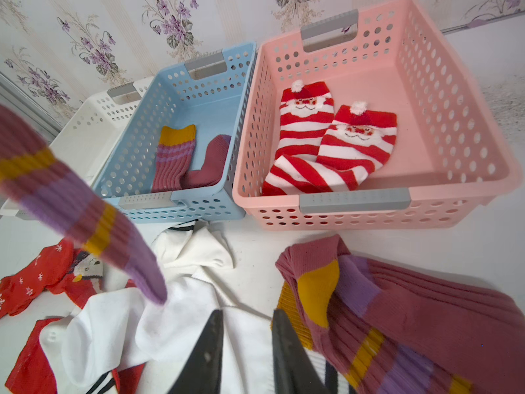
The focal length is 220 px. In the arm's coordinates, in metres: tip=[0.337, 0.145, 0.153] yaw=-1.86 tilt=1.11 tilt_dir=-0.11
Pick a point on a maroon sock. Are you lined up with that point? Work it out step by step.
Maroon sock: pixel (404, 317)
Going straight down, the gripper lands at: (298, 345)
Gap right in the picture ≈ 0.085 m
Gap up in the picture ≈ 0.013 m
Picture right, in the arm's axes = (cos(yaw), sin(yaw)) = (cos(-1.86), sin(-1.86)) = (-0.285, -0.958)
Picture up, in the arm's axes = (-sin(yaw), cos(yaw)) = (0.958, -0.285)
Move = gap right · picture right + gap up · picture up = 0.085 · (-0.285, -0.958) + 0.013 · (0.958, -0.285) = (-0.012, -0.085) m
Goal = tip + move = (0.337, 0.145) + (-0.012, -0.085) = (0.325, 0.060) m
Length of the move = √((-0.012)² + (-0.085)²) = 0.086 m
Lined up (within 0.02 m)? 0.086 ≥ 0.02, so no
